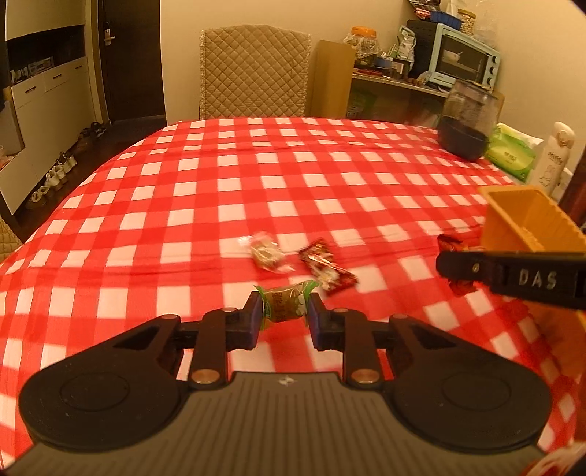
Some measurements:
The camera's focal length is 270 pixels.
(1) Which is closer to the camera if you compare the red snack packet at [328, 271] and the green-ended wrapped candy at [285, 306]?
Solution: The green-ended wrapped candy
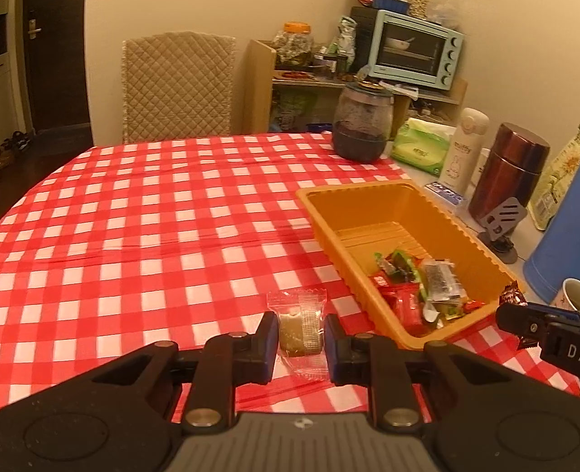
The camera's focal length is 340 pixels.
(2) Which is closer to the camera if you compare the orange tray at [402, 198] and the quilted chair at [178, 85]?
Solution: The orange tray
